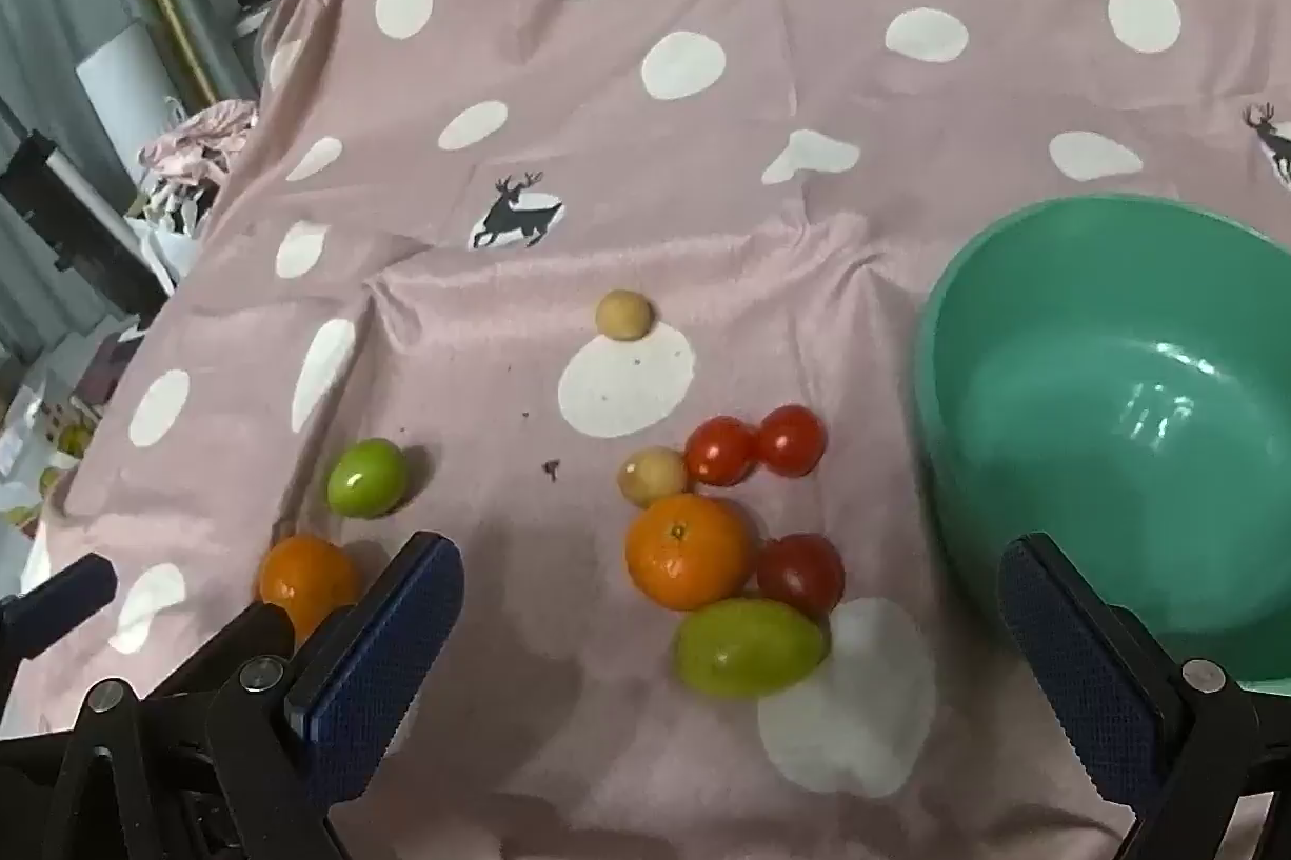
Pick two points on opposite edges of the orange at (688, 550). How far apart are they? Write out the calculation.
Physical span: about 4.3 cm
Edges: (629, 570), (747, 531)
Apparent span = sqrt((747 - 629)^2 + (570 - 531)^2) = 124 px
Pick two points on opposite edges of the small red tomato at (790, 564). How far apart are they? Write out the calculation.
Physical span: about 3.2 cm
Edges: (759, 551), (844, 588)
Apparent span = sqrt((844 - 759)^2 + (588 - 551)^2) = 93 px
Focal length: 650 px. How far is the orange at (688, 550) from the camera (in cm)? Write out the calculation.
Distance from the camera = focal length * physical span / apparent span = 650 * 4.3 / 124 = 22.5 cm
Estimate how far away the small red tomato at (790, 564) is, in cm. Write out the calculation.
Distance from the camera = focal length * physical span / apparent span = 650 * 3.2 / 93 = 22.4 cm
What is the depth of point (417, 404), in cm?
31.5
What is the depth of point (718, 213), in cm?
36.2
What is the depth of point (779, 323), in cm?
29.5
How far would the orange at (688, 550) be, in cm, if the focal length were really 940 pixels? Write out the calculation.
Distance from the camera = focal length * physical span / apparent span = 940 * 4.3 / 124 = 32.6 cm
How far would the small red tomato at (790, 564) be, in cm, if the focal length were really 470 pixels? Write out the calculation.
Distance from the camera = focal length * physical span / apparent span = 470 * 3.2 / 93 = 16.2 cm
